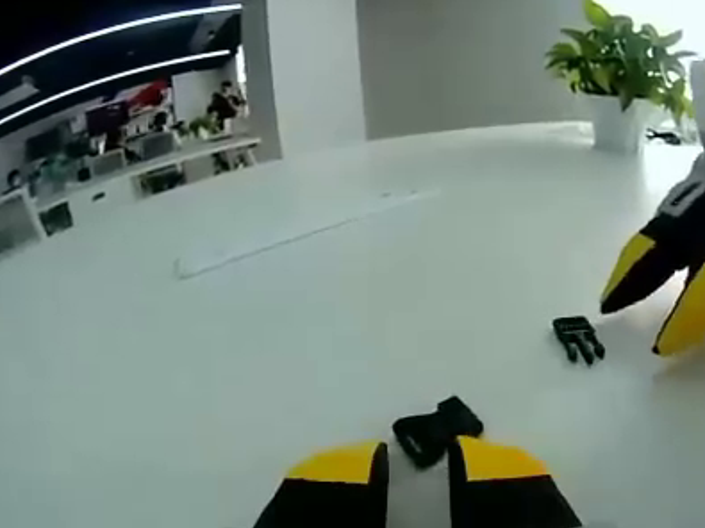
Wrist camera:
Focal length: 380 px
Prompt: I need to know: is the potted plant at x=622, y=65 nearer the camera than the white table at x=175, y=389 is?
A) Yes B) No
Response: B

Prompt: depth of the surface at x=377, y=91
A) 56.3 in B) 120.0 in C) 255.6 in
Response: B

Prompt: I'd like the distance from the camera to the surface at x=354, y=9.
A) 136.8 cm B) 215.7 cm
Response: B

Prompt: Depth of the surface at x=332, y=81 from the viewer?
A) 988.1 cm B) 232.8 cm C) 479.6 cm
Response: B

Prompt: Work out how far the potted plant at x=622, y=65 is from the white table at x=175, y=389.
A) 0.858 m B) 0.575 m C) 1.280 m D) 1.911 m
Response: A

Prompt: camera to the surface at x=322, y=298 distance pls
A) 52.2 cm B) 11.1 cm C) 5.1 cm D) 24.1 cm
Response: D

